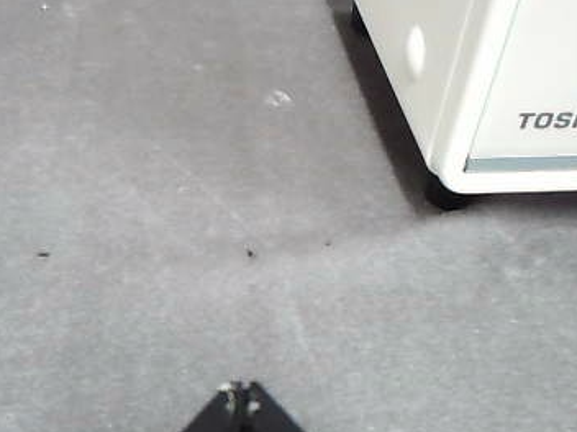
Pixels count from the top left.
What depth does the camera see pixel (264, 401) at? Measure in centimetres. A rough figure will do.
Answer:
12
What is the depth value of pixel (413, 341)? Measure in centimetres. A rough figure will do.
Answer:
24
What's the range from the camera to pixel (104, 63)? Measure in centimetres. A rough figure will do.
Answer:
36
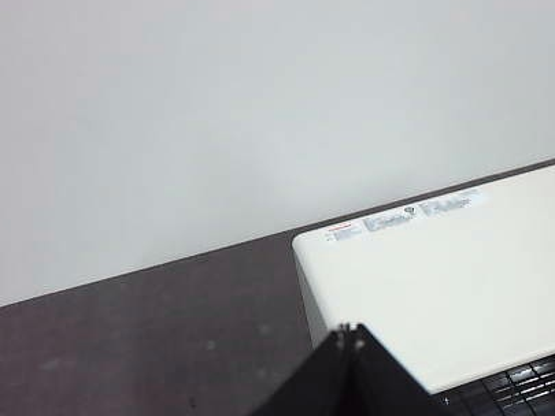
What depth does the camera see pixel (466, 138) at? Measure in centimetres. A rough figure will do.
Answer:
90
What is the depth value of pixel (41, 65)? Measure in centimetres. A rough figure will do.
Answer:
75
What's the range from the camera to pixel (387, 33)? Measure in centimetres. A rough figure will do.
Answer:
80
